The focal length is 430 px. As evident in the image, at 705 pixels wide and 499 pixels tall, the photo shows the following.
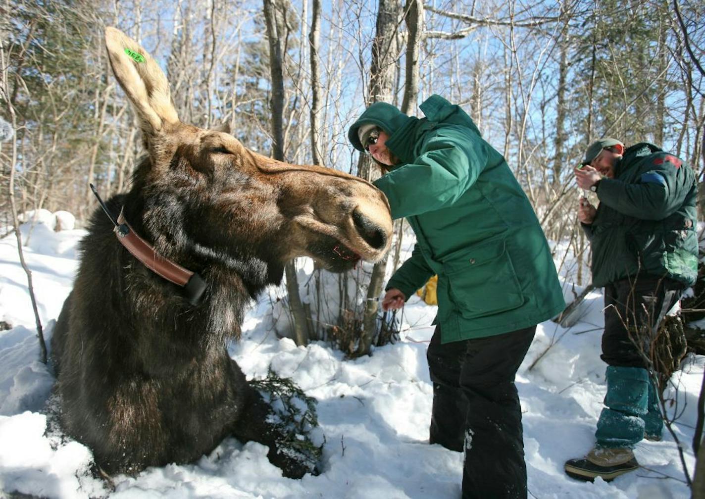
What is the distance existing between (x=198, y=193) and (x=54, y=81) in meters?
8.74

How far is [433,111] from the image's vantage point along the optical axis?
7.83ft

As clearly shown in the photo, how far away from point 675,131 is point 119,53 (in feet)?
32.4

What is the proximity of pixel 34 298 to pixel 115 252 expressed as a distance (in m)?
2.26

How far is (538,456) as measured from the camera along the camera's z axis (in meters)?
2.96

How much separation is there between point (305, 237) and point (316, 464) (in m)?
1.59

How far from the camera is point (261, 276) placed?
78.7 inches

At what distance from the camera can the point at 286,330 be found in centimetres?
504

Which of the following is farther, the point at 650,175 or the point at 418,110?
the point at 418,110

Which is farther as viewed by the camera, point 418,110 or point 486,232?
point 418,110

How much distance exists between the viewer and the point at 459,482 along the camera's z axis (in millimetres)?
2523

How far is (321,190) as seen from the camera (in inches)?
69.8

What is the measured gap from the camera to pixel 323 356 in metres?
4.37

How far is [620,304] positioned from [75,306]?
3692mm

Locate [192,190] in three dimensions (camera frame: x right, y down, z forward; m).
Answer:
(-0.72, -0.27, 1.93)

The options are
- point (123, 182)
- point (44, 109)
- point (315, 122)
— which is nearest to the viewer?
point (315, 122)

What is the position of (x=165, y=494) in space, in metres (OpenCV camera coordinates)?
(-0.90, 1.18, 2.05)

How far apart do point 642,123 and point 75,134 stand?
15.7 metres

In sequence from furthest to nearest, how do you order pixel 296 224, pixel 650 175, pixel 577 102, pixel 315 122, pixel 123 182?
pixel 123 182
pixel 577 102
pixel 315 122
pixel 650 175
pixel 296 224

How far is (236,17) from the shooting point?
1669 centimetres

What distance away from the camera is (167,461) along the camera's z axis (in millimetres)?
2248

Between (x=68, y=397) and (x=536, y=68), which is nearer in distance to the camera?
(x=68, y=397)

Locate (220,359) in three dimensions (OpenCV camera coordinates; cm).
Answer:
(-75, 62, 241)
